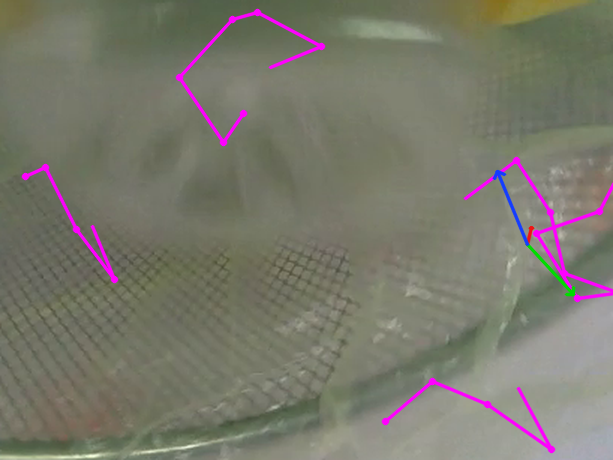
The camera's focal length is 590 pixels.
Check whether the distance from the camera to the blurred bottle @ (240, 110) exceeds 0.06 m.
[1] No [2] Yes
[2]

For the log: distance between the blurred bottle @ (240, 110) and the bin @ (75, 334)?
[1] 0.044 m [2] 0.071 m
[2]

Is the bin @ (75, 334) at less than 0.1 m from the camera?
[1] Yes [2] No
[2]

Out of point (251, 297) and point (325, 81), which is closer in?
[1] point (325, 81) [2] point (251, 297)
[1]

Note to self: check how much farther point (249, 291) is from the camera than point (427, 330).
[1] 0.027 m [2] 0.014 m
[1]

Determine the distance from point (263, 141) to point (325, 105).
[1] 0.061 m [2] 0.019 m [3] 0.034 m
[2]

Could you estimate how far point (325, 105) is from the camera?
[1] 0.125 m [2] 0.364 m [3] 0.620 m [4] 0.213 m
[1]

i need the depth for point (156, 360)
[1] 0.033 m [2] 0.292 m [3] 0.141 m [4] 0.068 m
[3]

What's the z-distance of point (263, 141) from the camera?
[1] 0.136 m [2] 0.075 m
[1]

